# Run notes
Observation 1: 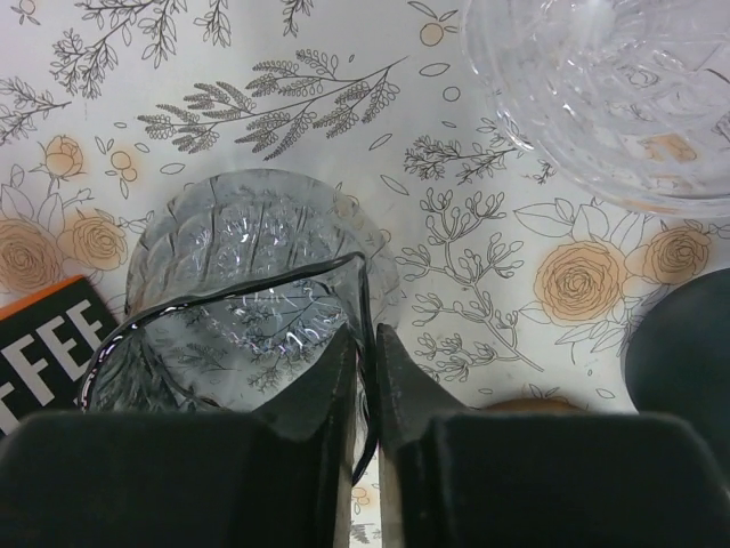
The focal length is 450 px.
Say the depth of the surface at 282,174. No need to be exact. 19 cm.
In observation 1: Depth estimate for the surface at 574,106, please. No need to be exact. 17 cm.
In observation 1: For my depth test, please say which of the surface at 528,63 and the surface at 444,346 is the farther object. The surface at 444,346.
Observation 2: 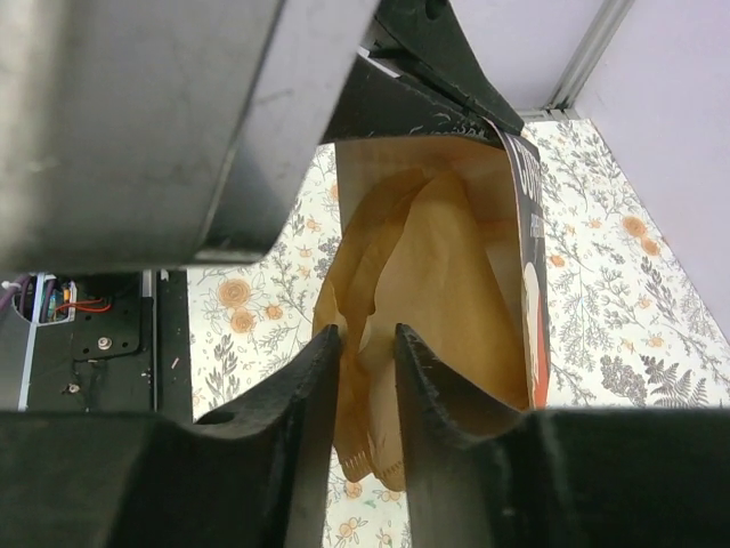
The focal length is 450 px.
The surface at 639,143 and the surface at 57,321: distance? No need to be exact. 86 cm.
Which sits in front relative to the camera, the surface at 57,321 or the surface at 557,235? The surface at 57,321.
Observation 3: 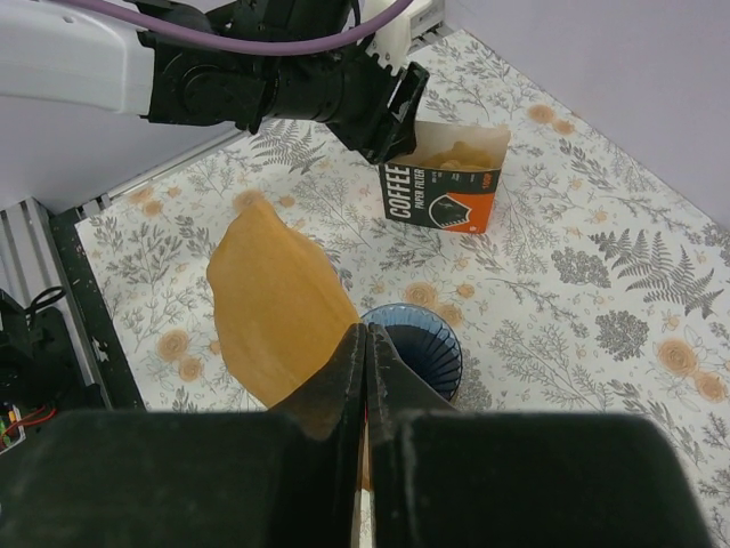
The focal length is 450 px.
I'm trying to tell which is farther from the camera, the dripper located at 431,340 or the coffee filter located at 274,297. The dripper.
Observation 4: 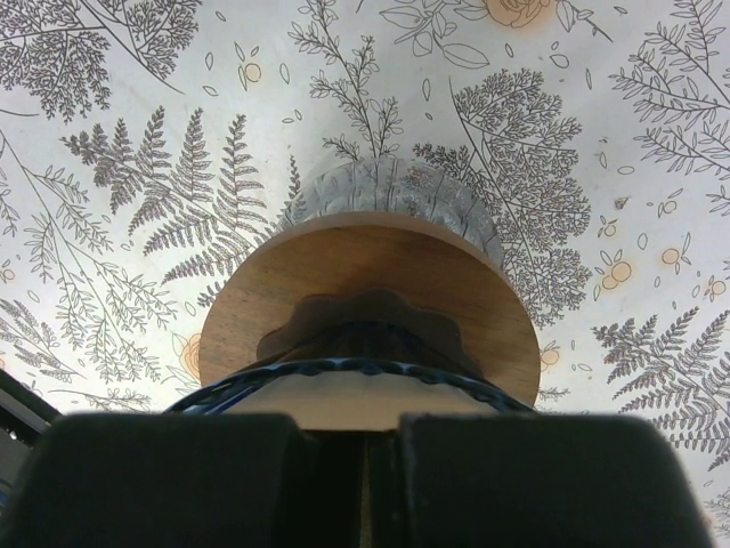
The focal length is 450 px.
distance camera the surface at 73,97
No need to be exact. 20 cm.
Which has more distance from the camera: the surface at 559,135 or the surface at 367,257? The surface at 559,135.
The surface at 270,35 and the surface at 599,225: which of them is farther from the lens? The surface at 599,225.
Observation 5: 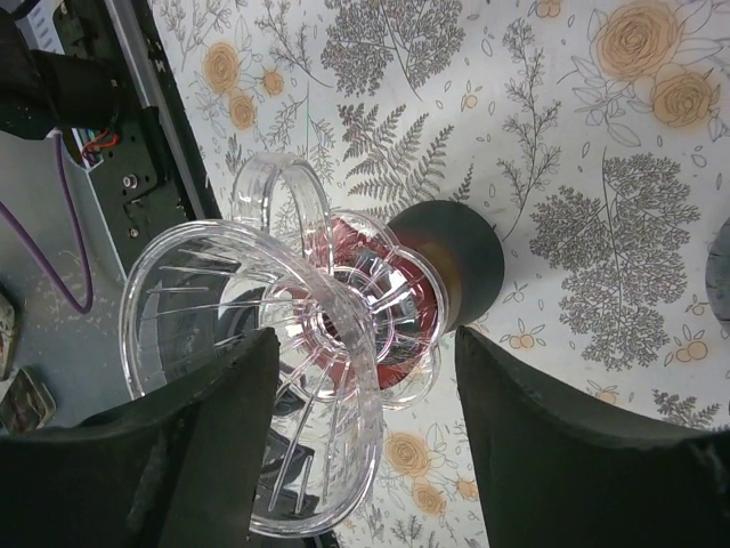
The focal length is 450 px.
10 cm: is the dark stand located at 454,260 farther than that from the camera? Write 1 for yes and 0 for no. 1
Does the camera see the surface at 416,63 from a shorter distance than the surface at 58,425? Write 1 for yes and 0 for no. 1
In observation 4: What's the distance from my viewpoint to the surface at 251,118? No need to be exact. 20 cm.
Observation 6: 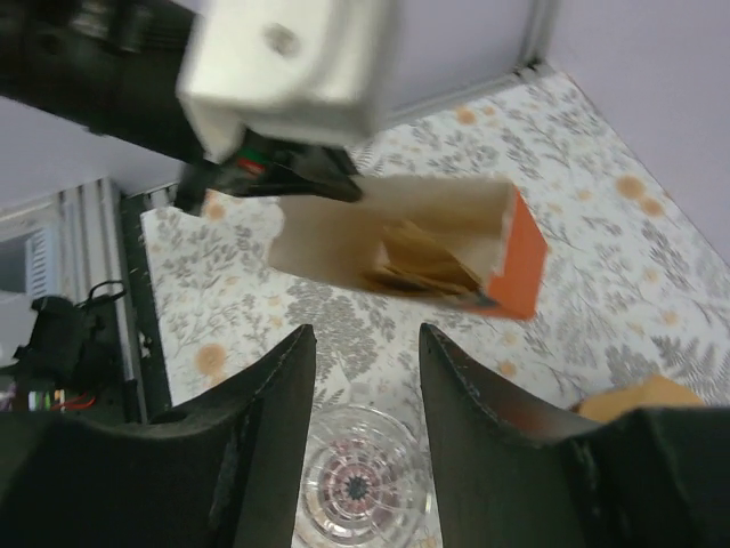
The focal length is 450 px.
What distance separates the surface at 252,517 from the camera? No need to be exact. 7 cm.
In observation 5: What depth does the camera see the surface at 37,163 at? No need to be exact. 53 cm.
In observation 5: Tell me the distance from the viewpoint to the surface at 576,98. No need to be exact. 26 cm.
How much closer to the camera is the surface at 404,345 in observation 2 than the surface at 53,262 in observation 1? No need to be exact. 9 cm.
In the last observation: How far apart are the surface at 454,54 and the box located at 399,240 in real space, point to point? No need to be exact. 57 cm.
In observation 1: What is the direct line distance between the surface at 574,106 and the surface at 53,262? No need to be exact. 24 cm.
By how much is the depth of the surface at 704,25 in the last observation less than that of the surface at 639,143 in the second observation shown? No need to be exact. 23 cm.
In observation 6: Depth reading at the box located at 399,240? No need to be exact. 28 cm.
